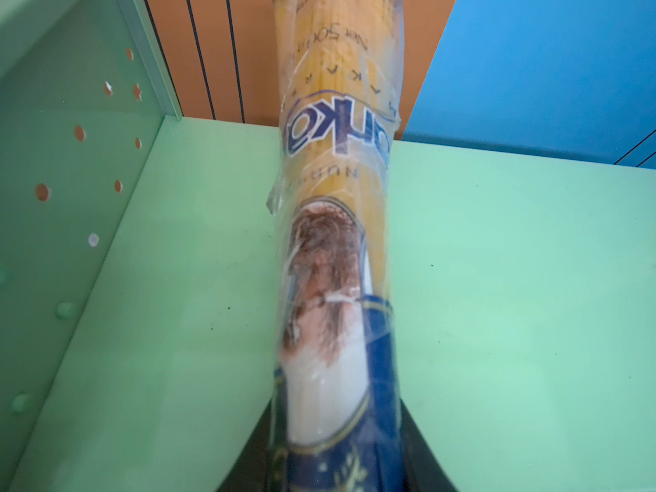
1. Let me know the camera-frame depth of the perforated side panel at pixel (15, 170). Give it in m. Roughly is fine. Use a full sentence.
The perforated side panel at pixel (15, 170) has a depth from the camera of 0.09 m.
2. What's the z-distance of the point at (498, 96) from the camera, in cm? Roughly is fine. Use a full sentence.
Seen from the camera, the point at (498, 96) lies at a depth of 31 cm.
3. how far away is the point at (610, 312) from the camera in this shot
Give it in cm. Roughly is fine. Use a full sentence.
The point at (610, 312) has a depth from the camera of 15 cm.
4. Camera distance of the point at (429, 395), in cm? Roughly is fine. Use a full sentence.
Along the camera's viewing axis, the point at (429, 395) is 12 cm out.
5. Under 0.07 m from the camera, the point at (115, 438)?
no
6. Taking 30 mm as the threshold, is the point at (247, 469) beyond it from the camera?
yes
